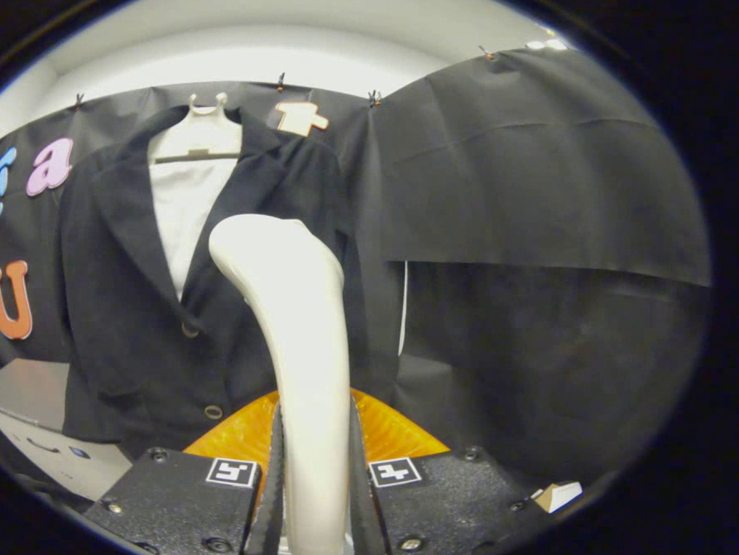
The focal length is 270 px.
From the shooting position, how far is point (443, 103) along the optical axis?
601mm

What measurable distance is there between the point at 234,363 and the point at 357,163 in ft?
2.878

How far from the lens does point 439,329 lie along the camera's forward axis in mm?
844

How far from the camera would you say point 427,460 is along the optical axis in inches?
2.59

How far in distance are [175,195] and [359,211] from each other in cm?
70.7

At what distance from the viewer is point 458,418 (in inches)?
29.28

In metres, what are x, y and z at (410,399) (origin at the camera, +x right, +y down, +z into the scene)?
(0.183, 0.540, 0.935)

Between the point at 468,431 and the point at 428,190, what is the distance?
878 mm

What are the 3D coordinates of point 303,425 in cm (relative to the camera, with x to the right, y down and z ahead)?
(-2.5, 7.1, 9.3)

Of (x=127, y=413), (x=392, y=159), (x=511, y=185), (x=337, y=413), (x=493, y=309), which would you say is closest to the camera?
(x=337, y=413)

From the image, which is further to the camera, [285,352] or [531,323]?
[531,323]

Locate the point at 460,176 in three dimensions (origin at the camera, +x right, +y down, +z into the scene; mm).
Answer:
(249, -297, 623)

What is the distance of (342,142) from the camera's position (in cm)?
86.5

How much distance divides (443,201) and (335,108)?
24.31 inches

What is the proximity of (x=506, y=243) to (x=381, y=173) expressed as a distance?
54.8 centimetres

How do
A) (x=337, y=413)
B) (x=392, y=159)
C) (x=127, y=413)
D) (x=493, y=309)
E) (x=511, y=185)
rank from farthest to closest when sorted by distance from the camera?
(x=392, y=159), (x=493, y=309), (x=511, y=185), (x=127, y=413), (x=337, y=413)

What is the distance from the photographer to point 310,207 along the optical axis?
324 millimetres

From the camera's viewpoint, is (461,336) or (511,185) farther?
(461,336)

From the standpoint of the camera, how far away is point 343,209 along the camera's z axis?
0.378 metres

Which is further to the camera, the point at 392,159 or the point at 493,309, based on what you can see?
the point at 392,159

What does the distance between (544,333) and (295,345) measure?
63.5 centimetres

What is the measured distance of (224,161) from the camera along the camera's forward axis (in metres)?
0.275

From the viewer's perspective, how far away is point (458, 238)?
665 mm
